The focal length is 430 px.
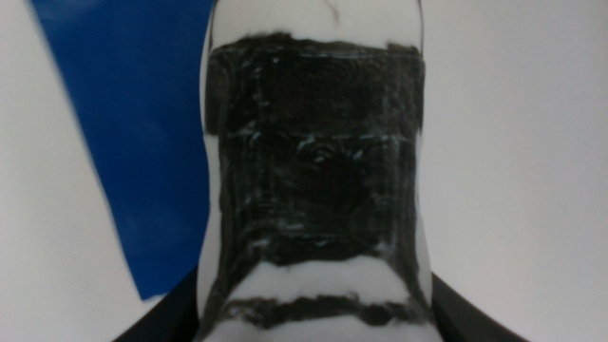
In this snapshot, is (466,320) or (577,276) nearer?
(466,320)

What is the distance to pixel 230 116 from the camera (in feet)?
0.282

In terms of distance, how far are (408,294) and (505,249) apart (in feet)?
0.570

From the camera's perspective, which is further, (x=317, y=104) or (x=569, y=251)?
(x=569, y=251)

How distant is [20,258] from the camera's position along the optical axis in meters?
0.190

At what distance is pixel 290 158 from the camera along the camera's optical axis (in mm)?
78

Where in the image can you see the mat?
(133, 133)

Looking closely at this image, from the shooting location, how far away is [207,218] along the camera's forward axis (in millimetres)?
205

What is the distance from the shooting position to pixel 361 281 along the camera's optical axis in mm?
74

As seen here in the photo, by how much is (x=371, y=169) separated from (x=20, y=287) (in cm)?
18.5

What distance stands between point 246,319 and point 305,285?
0.013 m

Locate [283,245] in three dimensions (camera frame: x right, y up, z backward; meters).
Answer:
(-0.004, -0.013, -0.073)

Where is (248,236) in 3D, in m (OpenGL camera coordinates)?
(-0.010, -0.012, -0.077)

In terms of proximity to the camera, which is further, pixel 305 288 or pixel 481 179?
pixel 481 179

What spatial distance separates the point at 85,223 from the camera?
18.9 centimetres

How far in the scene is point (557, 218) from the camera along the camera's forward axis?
23.7 centimetres

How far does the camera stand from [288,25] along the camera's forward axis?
0.088m

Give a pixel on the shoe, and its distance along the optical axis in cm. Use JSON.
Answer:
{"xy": [313, 180], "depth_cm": 7.7}
